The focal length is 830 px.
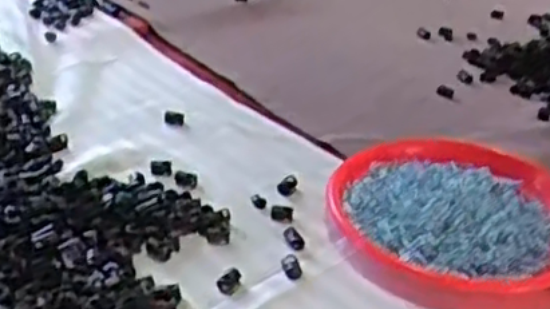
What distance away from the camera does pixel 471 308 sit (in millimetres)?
613

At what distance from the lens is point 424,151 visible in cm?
75.5

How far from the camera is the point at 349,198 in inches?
27.63

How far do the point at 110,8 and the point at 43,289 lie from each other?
54.1 centimetres

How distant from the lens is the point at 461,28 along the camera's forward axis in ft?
3.461

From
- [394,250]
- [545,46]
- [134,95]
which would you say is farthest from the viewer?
[545,46]

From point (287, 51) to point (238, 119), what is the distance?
0.201 m

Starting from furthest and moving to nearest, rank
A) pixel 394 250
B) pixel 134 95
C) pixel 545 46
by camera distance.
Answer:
pixel 545 46 > pixel 134 95 > pixel 394 250

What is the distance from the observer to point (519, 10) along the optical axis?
1117mm

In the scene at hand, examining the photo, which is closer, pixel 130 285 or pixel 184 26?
pixel 130 285

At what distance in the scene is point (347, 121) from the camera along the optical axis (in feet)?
2.946

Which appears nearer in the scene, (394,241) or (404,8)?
(394,241)

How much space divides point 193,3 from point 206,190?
1.364 feet

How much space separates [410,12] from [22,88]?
0.514m

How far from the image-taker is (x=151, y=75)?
91.0cm

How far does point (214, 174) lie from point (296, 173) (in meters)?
0.073

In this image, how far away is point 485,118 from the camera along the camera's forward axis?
0.856 meters

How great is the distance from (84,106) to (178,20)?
0.807ft

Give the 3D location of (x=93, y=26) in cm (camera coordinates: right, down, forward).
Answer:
(-21.4, -15.1, 99.4)

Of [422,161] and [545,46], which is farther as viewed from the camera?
[545,46]

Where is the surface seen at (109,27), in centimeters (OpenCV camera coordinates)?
(-19.6, -15.0, 99.6)

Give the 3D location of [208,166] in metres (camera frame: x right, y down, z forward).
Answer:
(-0.061, 0.011, 0.760)

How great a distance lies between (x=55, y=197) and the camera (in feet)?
2.198
